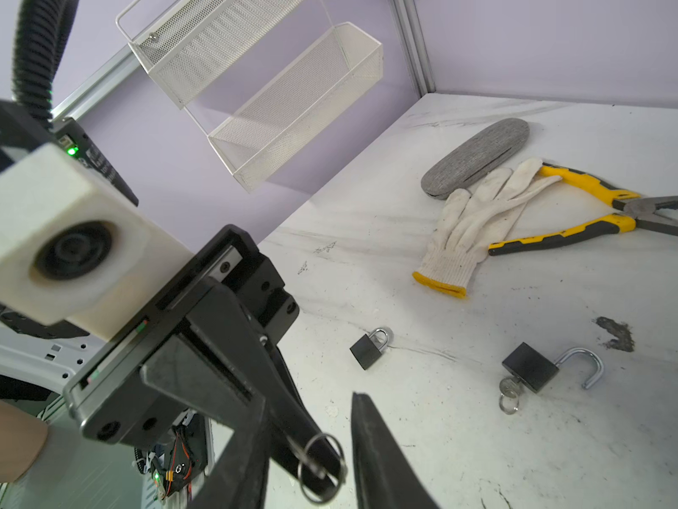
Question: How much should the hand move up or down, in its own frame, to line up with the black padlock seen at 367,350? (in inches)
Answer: down 7.0 inches

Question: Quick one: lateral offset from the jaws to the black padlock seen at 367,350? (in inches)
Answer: right 3.0 inches

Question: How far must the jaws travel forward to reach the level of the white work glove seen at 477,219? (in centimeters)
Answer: about 27.4 centimeters

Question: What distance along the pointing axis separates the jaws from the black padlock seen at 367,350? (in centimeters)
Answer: about 19.8 centimeters

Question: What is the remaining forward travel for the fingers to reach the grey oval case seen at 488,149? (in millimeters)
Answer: about 360 millimeters

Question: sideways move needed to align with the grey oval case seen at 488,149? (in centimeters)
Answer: right 26.5 centimeters

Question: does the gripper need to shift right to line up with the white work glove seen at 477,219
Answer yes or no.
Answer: yes

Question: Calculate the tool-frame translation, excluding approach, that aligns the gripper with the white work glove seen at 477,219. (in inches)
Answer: right 8.7 inches, down 1.9 inches

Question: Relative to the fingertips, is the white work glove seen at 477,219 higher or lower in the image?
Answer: higher

